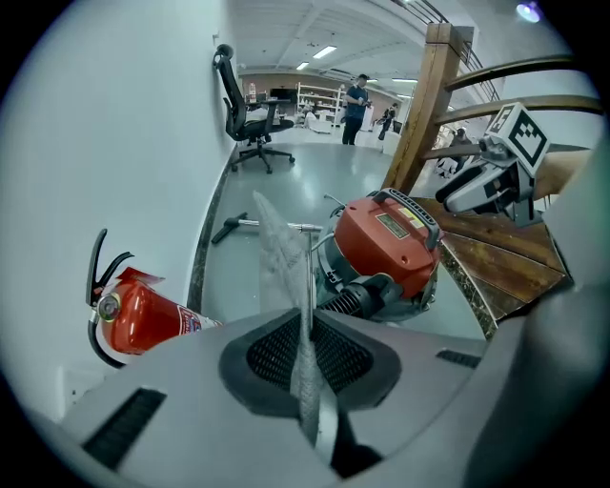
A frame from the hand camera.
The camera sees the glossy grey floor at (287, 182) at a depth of 1.159 m.
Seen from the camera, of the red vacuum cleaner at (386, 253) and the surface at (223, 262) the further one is the surface at (223, 262).
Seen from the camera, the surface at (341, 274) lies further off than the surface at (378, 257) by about 0.075 m.
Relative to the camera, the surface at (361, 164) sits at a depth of 1.666 m.
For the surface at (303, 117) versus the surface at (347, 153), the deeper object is the surface at (303, 117).
